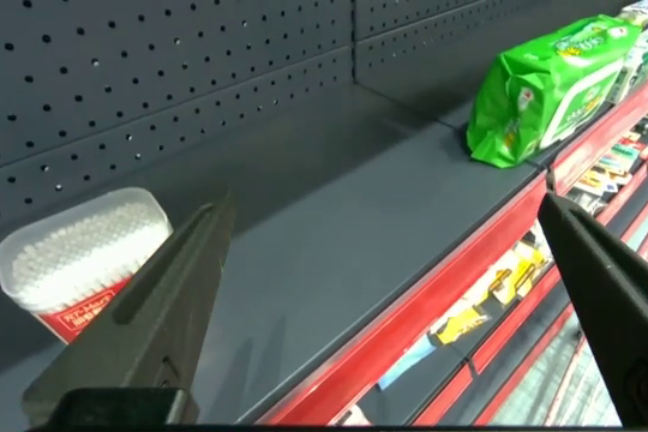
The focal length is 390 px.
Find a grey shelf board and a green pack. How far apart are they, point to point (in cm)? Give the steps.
Grey shelf board: at (363, 191), depth ~ 39.3 cm
Green pack: at (549, 82), depth ~ 33.8 cm
Gap in the image plane ~ 18.5 cm
Depth gap = 39.3 - 33.8 = 5.5 cm
Distance = sqrt(gap in the image plane**2 + depth gap**2) = sqrt(18.5**2 + 5.5**2) = 19.3 cm
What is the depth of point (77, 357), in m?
0.069
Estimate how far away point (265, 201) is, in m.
0.385
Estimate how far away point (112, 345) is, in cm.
7.1
